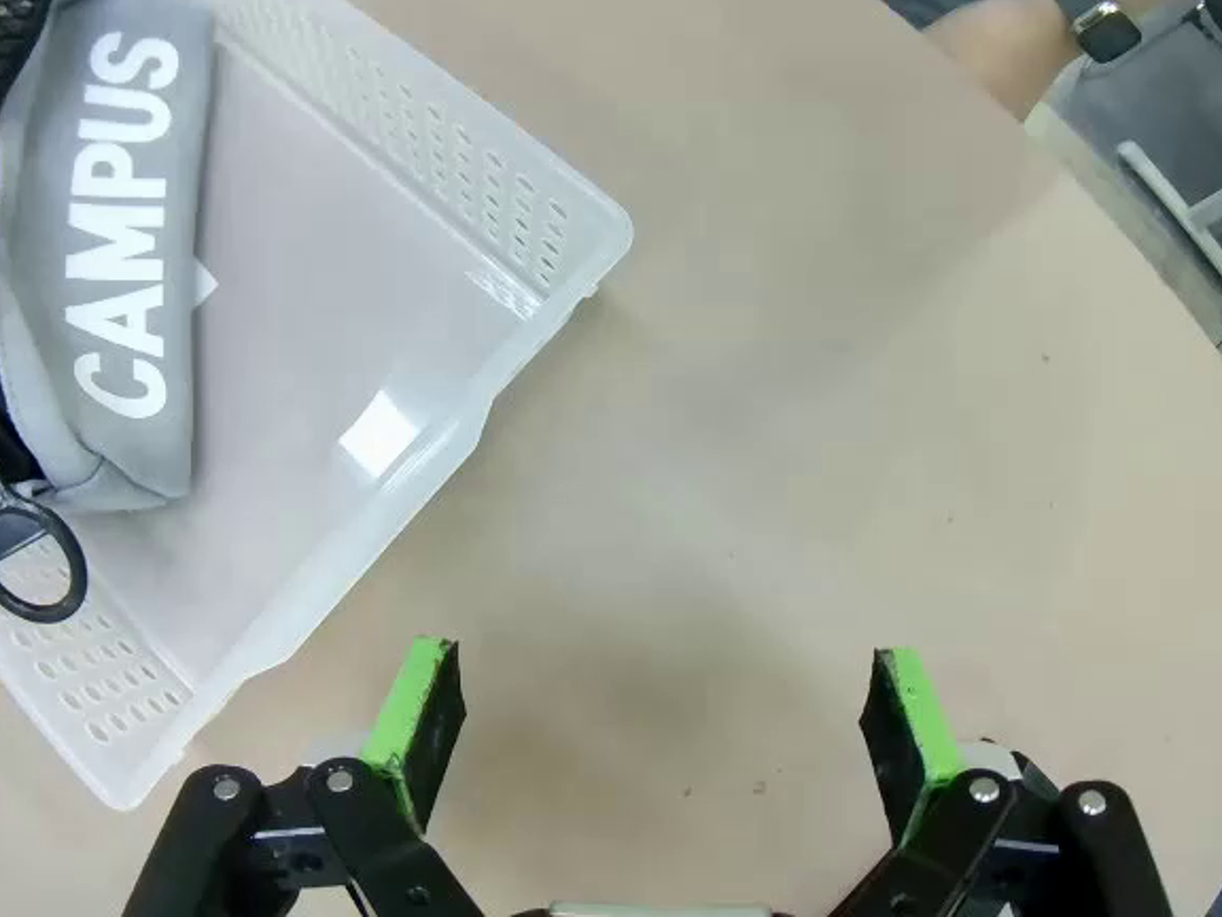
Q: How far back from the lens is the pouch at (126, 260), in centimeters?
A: 23.1 centimeters
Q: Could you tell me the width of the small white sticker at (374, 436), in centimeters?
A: 2.4 centimeters
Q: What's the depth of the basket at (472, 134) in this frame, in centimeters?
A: 21.1 centimeters
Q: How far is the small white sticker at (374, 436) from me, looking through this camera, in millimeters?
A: 257 millimeters
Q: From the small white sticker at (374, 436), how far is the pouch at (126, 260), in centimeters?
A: 11.4 centimeters
